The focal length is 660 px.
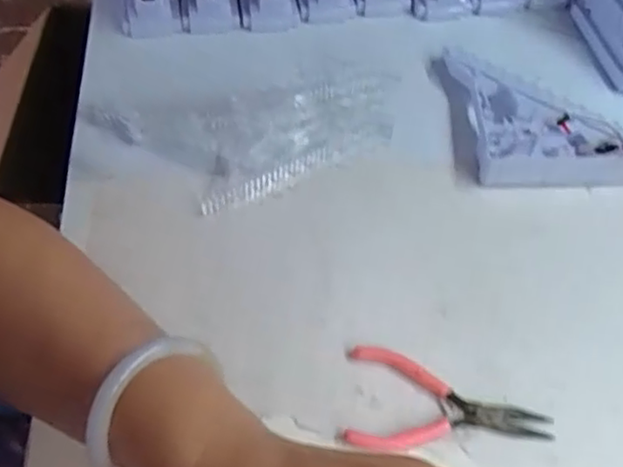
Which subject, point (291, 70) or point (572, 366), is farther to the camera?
point (291, 70)

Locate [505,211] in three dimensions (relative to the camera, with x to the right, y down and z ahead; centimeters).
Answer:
(14.2, -1.6, 48.9)

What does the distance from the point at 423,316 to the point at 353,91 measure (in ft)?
0.70

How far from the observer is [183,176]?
0.50m

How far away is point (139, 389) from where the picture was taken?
0.27 metres

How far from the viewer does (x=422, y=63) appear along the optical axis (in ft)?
1.94

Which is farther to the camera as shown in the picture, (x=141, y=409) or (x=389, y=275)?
(x=389, y=275)

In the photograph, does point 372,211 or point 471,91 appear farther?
point 471,91

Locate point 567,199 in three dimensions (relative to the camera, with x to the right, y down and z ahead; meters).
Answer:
(0.191, -0.026, 0.501)

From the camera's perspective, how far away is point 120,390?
0.27 meters

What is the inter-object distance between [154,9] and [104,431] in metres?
0.42

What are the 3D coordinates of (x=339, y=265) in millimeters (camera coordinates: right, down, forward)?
(19, 22, 452)

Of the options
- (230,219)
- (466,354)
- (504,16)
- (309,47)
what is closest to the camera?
(466,354)

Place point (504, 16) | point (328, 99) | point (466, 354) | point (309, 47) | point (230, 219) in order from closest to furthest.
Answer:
point (466, 354), point (230, 219), point (328, 99), point (309, 47), point (504, 16)

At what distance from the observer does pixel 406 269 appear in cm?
45.2

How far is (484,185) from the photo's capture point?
1.669 ft

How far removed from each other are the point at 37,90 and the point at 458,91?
48.33 inches

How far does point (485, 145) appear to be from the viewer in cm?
50.2

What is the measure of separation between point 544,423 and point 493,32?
0.39 metres

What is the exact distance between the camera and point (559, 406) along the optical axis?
399 millimetres

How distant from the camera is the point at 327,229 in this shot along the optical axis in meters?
0.47

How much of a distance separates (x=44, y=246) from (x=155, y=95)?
23.5 centimetres

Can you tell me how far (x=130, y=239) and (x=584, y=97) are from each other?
15.68 inches
